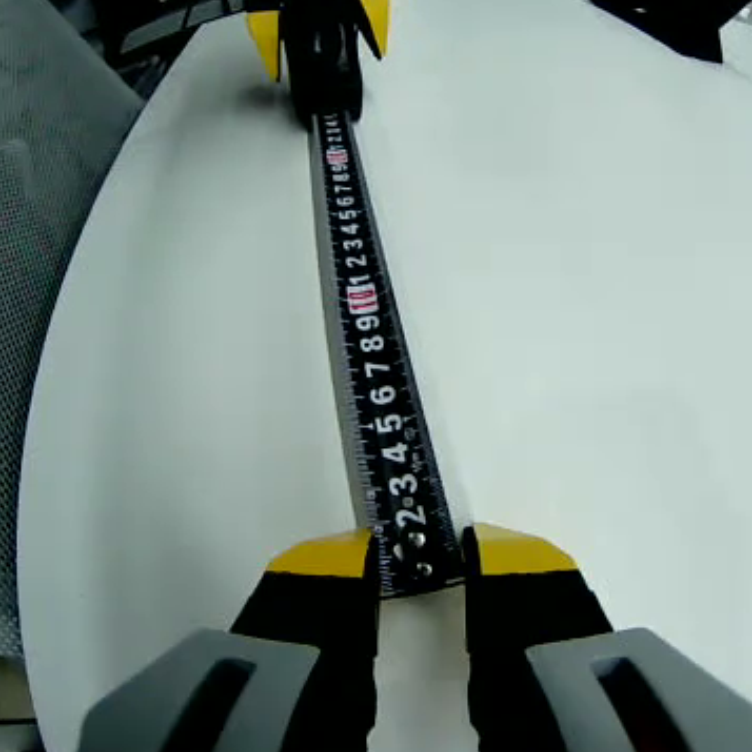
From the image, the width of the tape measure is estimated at 1.1 in.
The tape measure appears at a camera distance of 5.3 in.
